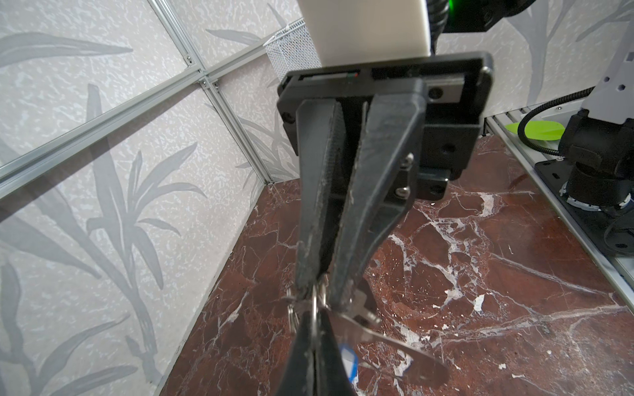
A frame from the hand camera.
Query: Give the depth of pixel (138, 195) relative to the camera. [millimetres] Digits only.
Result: 479
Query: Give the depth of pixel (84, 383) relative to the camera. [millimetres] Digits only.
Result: 362
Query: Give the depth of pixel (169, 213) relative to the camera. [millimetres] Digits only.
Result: 532
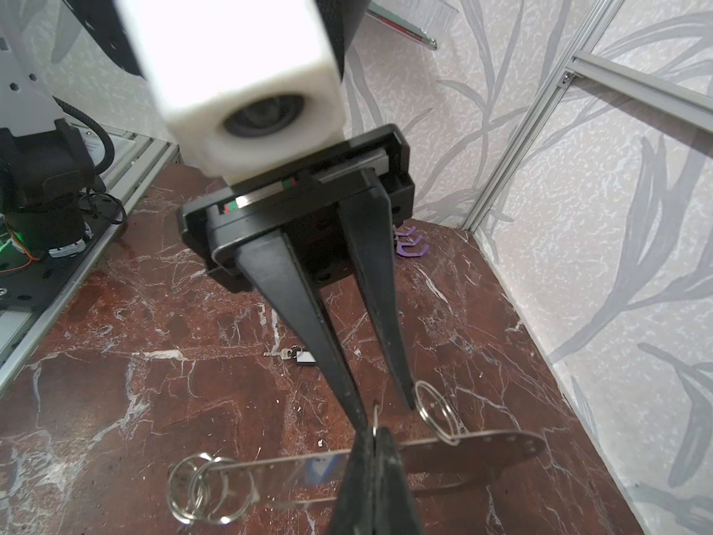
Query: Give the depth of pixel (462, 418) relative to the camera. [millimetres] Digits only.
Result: 405
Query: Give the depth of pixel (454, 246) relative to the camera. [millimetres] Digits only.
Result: 716
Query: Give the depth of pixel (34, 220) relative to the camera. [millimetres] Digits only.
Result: 345
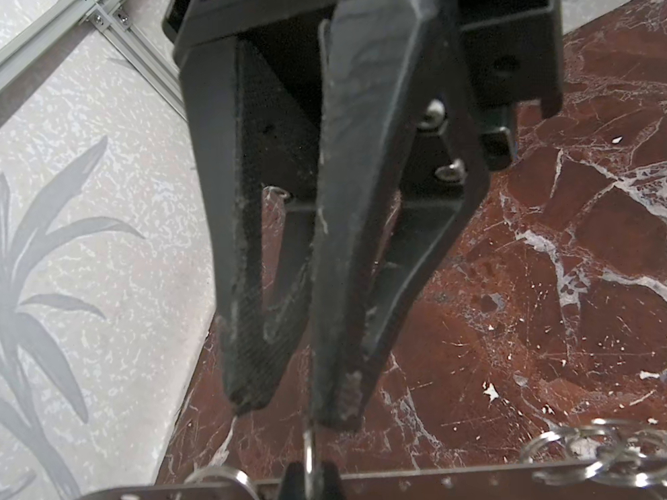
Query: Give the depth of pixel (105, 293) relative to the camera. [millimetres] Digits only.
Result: 581
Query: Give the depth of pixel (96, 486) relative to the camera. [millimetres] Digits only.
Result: 511
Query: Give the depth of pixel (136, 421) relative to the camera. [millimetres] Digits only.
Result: 567
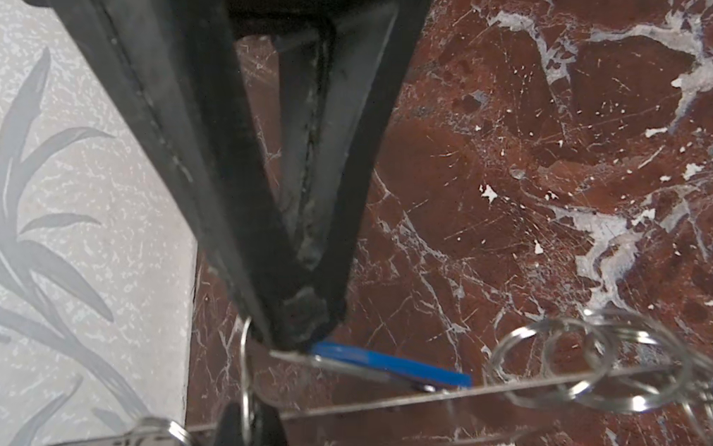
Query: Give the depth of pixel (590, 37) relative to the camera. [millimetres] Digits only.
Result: 352
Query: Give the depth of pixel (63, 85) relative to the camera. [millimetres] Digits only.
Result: 576
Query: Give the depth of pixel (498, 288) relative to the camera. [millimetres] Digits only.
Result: 354
